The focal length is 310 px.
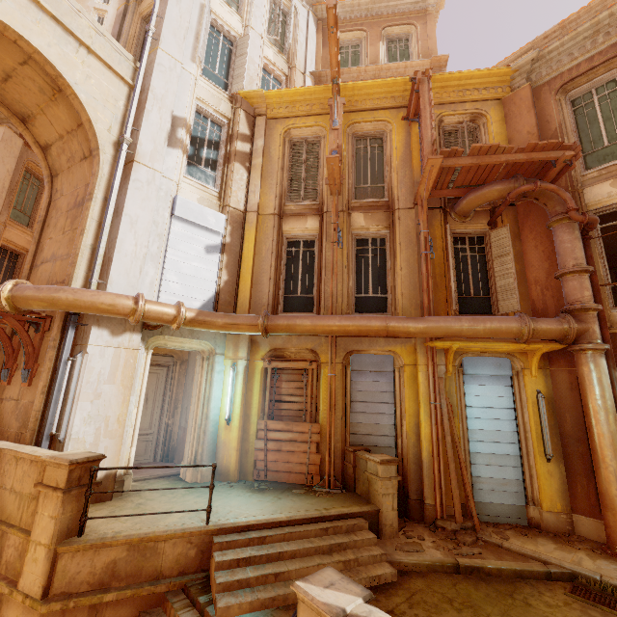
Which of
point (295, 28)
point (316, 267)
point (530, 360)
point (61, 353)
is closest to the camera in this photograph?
point (61, 353)

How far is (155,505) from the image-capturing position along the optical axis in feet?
20.5

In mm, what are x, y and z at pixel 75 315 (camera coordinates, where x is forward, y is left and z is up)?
(6637, 5009, -156)

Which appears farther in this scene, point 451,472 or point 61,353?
point 451,472

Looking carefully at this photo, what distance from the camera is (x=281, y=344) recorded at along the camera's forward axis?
8938 millimetres

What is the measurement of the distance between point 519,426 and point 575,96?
9.63 metres

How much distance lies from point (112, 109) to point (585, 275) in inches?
490

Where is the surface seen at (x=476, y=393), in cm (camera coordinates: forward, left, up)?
(813, -443, -225)

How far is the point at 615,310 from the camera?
7434 millimetres

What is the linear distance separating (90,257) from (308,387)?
632cm

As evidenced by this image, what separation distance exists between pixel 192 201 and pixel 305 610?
29.6ft

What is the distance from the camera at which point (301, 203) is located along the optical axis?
10398mm

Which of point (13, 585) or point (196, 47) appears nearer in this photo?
point (13, 585)

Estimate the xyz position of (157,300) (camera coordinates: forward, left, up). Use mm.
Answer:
(7867, 3848, 209)

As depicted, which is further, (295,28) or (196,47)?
(295,28)

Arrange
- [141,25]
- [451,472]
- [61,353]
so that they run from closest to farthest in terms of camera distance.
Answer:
[61,353] < [451,472] < [141,25]

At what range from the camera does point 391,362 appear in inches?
336

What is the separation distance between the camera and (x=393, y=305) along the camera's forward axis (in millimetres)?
8977

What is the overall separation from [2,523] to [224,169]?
9.82m

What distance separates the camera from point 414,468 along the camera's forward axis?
7.68m

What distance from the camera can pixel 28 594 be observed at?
449cm

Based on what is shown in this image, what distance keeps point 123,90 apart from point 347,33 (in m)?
11.7

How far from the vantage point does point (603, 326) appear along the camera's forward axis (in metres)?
7.11
